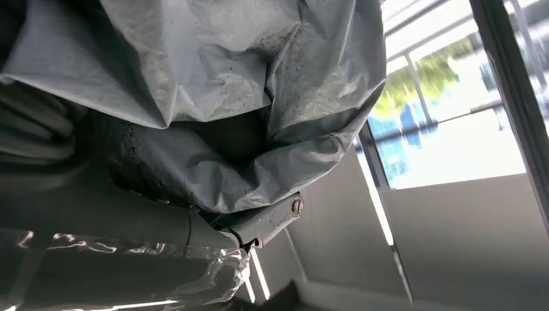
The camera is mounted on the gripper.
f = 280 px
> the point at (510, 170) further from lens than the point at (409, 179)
nope
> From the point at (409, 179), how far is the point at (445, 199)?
0.44m
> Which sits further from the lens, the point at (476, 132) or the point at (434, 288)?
the point at (434, 288)
